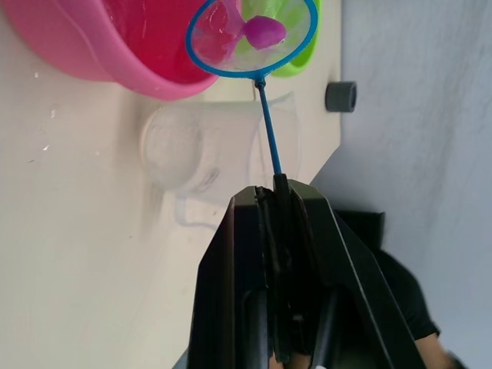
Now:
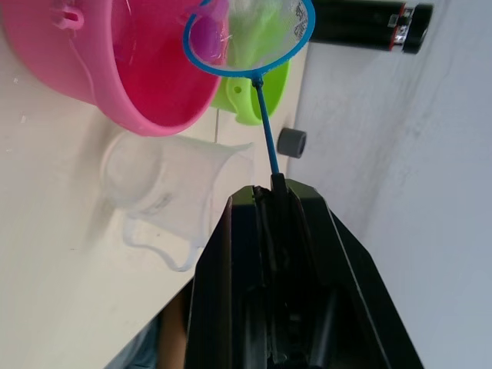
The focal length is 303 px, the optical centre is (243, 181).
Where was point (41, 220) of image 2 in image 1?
[94, 211]
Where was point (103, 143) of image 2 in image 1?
[137, 126]
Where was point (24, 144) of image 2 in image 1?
[58, 137]
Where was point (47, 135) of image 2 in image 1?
[79, 125]
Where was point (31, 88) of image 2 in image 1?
[50, 78]
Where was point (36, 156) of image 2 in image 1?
[73, 148]
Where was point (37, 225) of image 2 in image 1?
[90, 217]
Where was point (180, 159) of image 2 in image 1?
[216, 127]
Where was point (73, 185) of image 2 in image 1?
[117, 173]
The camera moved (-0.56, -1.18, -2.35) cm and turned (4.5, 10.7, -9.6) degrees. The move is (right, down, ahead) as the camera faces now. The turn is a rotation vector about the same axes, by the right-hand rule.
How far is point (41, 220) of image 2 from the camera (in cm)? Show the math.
In image 1: (94, 211)
Lens distortion: small
Without the rotation = (94, 211) rotated by (-4.5, -10.7, 9.6) degrees = (9, 207)
Disparity in x = 9 - 41 = -32 px
Pixels from centre = 9 - 243 = -234 px
Depth = (focal length * move right - pixels from centre * move ahead) / disparity = (303 * (-0.56) - (-234) * (-2.35)) / (-32) = (-169.68 - 549.9) / (-32) = -719.58 / (-32) = 22.5 cm
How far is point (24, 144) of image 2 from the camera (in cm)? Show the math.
In image 1: (58, 137)
Lens distortion: small
Without the rotation = (58, 137) rotated by (-4.5, -10.7, 9.6) degrees = (-17, 117)
Disparity in x = -17 - 24 = -41 px
Pixels from centre = -17 - 243 = -260 px
Depth = (focal length * move right - pixels from centre * move ahead) / disparity = (303 * (-0.56) - (-260) * (-2.35)) / (-41) = (-169.68 - 611) / (-41) = -780.68 / (-41) = 19.0 cm
